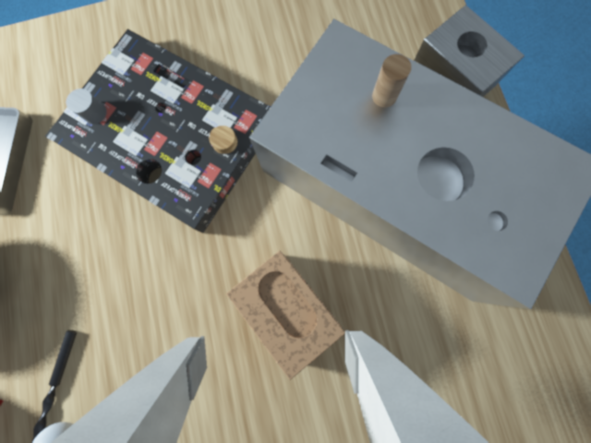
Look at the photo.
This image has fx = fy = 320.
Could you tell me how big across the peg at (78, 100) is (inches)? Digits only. 0.8
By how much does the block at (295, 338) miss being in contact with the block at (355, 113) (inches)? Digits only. 2.0
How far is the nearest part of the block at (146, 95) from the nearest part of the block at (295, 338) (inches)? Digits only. 2.2
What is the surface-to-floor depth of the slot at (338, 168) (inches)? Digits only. 0.4
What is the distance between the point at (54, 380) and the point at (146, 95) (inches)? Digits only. 9.3
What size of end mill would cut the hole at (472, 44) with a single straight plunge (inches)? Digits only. 0.9
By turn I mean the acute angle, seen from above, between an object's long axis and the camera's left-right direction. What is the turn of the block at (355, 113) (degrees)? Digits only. 33
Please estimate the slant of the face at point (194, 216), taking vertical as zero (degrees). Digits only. 90
